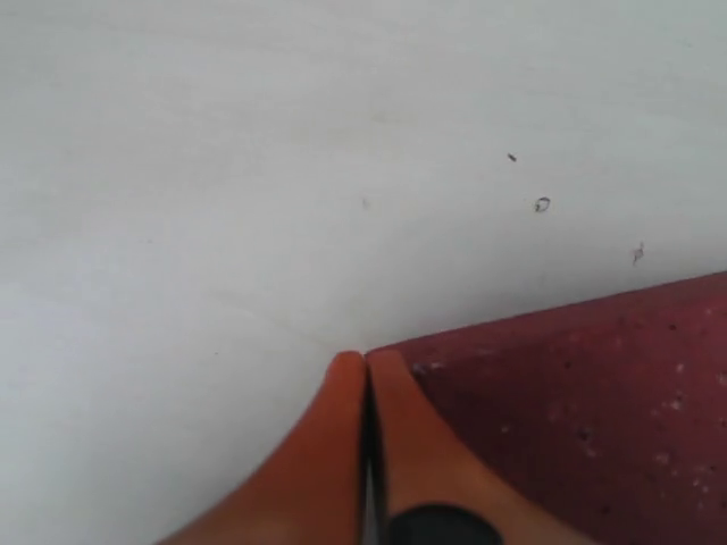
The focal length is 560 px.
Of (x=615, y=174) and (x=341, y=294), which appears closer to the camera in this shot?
(x=341, y=294)

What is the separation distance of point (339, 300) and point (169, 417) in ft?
0.182

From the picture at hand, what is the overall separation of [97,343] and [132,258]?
0.079ft

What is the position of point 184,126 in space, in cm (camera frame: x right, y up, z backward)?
(-5.1, 3.5, -16.2)

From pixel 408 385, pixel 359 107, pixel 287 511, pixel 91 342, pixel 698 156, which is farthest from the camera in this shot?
pixel 698 156

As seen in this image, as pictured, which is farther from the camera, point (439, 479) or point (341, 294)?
point (341, 294)

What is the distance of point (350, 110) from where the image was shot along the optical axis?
0.175m

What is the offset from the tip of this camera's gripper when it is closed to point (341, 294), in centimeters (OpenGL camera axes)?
(-0.8, 1.8, -4.6)

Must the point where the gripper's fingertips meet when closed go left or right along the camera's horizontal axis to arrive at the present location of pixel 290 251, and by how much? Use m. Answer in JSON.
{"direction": "left", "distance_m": 0.023}

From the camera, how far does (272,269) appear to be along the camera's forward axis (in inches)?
6.39

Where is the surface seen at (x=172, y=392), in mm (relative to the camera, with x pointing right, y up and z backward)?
(-51, -39, -151)

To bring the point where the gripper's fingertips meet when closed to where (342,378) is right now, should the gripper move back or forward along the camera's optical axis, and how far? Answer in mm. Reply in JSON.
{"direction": "back", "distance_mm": 19}

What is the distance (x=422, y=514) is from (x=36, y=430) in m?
0.121

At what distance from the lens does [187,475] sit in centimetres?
14.9

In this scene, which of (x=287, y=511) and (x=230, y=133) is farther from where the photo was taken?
(x=230, y=133)

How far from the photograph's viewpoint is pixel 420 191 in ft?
0.580

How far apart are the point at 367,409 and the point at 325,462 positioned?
21mm

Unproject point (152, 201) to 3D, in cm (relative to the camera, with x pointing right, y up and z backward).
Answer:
(-5.8, 1.3, -15.7)

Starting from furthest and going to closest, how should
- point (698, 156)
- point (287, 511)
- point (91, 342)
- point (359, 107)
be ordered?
point (698, 156), point (359, 107), point (91, 342), point (287, 511)

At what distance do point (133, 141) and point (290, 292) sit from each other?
0.061m

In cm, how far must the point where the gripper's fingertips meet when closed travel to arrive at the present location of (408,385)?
2.4

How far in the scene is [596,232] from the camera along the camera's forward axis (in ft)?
0.622

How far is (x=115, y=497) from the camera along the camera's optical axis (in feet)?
0.475

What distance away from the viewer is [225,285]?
159 mm

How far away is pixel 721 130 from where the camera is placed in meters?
0.208

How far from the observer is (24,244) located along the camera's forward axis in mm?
148

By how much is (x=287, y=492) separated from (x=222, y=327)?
93 millimetres
